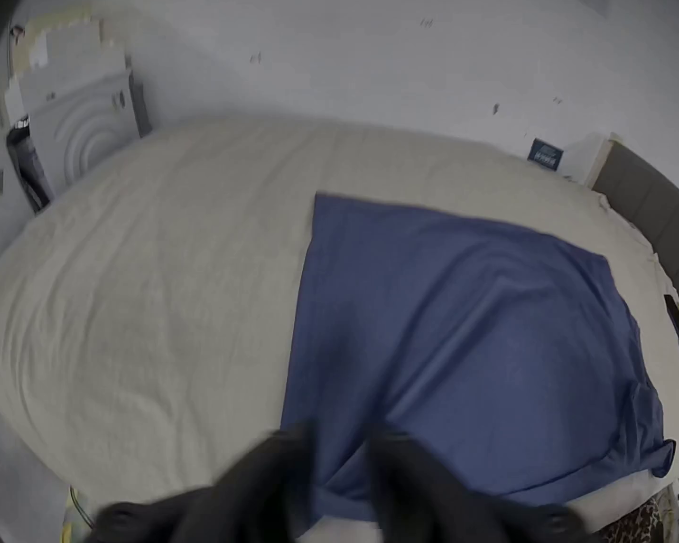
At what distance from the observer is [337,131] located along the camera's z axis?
79.8cm

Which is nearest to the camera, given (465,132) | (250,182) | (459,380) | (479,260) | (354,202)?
(459,380)

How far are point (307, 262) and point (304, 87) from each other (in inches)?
37.65

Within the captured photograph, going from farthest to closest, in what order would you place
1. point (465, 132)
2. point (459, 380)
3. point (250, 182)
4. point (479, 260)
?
point (465, 132) > point (250, 182) > point (479, 260) > point (459, 380)

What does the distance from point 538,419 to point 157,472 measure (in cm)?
39.2

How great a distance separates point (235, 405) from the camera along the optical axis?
21.4cm

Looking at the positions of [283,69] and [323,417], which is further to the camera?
[283,69]

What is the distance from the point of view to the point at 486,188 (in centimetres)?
58.7

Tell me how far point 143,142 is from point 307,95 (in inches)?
26.20

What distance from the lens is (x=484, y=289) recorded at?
341 mm

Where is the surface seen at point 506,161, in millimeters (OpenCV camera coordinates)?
(605, -419, 817)

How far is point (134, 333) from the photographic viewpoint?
25.1cm

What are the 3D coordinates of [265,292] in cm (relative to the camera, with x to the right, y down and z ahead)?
(-8.8, 2.4, 31.0)

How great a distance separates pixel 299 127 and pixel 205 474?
0.93 m

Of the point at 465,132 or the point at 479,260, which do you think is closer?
the point at 479,260

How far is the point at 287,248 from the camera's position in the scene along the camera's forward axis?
364 millimetres

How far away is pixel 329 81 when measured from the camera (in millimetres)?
914

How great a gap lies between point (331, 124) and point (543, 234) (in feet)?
2.49

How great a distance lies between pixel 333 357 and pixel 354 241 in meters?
0.18

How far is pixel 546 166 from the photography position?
0.97 meters

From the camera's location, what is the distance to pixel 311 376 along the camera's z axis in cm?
24.1

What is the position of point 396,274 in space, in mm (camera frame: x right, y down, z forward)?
(74, 3, 344)

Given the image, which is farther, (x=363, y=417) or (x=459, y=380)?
(x=459, y=380)
